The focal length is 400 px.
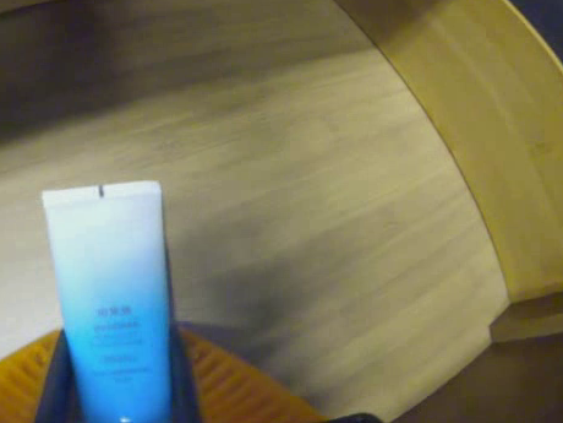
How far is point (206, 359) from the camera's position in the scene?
0.123m

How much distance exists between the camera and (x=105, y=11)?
0.180 metres

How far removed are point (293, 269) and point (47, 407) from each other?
12.2 centimetres

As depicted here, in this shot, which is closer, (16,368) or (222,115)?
(16,368)

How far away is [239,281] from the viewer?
0.170m

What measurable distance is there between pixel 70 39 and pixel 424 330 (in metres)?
0.259

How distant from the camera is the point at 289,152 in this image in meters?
0.197

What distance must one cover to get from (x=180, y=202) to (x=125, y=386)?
0.091m

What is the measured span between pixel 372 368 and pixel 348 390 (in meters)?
0.017

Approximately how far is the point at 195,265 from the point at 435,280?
0.135 metres

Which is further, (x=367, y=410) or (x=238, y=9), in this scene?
(x=238, y=9)

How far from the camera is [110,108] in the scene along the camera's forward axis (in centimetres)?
16.8

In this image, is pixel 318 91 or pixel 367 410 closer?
pixel 367 410

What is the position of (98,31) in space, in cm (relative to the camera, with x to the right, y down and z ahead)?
(-8.9, -11.0, 17.5)

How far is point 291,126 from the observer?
20.2 cm

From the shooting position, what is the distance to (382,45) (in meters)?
0.236

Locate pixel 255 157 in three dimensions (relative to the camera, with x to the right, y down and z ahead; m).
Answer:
(-0.012, -0.029, 0.189)

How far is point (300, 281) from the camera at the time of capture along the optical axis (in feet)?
0.595

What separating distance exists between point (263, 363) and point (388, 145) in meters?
0.144

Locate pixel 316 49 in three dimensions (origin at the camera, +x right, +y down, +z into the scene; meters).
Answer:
(0.028, -0.108, 0.225)

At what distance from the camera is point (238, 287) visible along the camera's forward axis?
0.556 ft

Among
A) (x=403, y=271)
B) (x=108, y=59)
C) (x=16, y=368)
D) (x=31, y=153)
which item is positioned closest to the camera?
(x=16, y=368)

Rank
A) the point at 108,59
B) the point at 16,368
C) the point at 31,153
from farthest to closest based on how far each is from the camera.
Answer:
the point at 108,59 → the point at 31,153 → the point at 16,368
